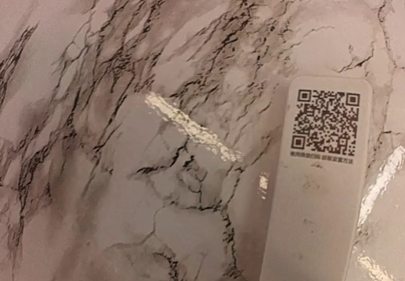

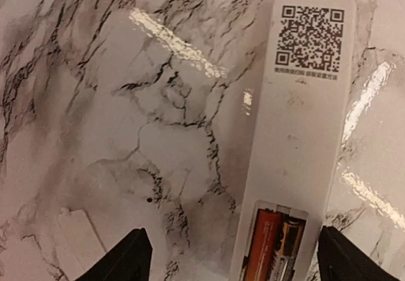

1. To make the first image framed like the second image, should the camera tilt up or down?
down
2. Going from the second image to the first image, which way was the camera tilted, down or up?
up
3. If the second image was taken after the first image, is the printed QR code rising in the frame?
yes
